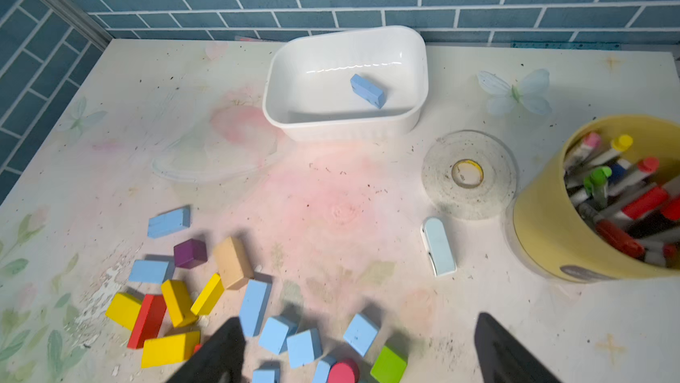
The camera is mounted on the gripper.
Which way is the green cube, left or right of the gripper jaws?
(A) right
(B) left
(A)
The red round pc: how far in front of the fingers, along the direction the hand points?
(A) 0.196 metres
(B) 0.109 metres
(B)
Say the move that gets the fingers lined up with the red round pc.
(A) left by 0.011 metres, down by 0.234 metres
(B) left by 0.011 metres, up by 0.234 metres
(A)
I want to know the distance between the gripper fingertips and the white tub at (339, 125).
(A) 0.182 metres
(B) 0.317 metres
(B)
how far sideways is the yellow cup from the tool tip
(A) right by 0.168 metres
(B) left by 0.168 metres
(A)
whats the distance to the pale oblong gadget from the gripper fingers
(A) 0.249 metres
(B) 0.405 metres
(C) 0.658 metres
(A)
How much space is there between your fingertips and the single blue block?
(A) 0.767 metres
(B) 0.394 metres
(C) 1.492 metres
(B)
How far is the green cube beyond where the jaws currently end, along the gripper axis?
(A) 0.225 metres
(B) 0.321 metres
(C) 0.111 metres
(D) 0.158 metres
(C)
